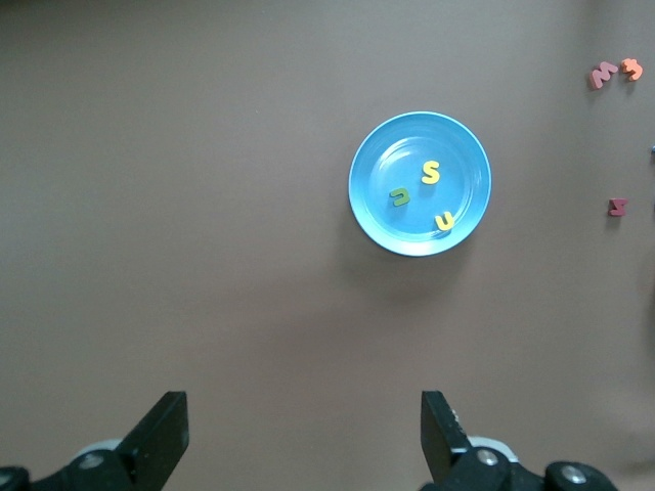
**Question:** Camera distance of the point at x=292, y=320? Don't use digits.
**Answer:** Sixty centimetres

**Question:** Please give distance of the point at x=292, y=320 from the point at x=405, y=259. Don't use digits.
**Answer:** Nineteen centimetres

**Question:** From this vantage point, how far off is the point at x=296, y=419? Don't use digits.
**Answer:** Sixty-three centimetres

